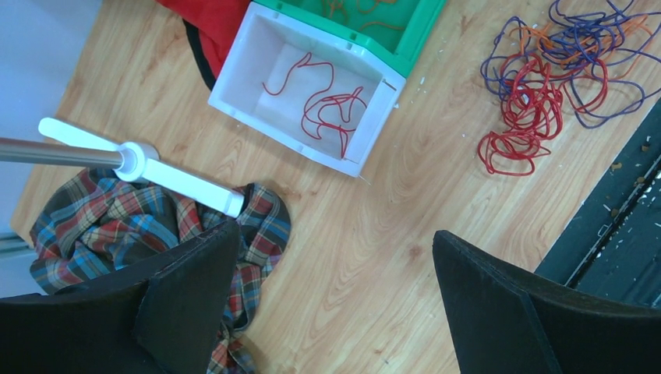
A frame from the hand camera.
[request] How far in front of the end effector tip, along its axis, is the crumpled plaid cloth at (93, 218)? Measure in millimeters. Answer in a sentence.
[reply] In the gripper's forward direction, the gap from the tips to the crumpled plaid cloth at (93, 218) measures 163 mm.
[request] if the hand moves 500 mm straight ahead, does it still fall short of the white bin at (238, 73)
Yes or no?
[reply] no
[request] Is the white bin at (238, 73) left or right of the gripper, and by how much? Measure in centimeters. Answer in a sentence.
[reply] To line the gripper up with the white bin at (238, 73), it needs to move 11.5 cm left.
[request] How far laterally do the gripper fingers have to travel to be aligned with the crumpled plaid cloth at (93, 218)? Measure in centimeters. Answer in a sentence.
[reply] The left/right displacement of the crumpled plaid cloth at (93, 218) relative to the tool tip is 31.8 cm left.
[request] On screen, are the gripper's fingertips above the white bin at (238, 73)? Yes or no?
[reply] No.
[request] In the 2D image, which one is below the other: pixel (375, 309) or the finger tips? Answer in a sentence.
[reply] Pixel (375, 309) appears below the finger tips in the 2D image.
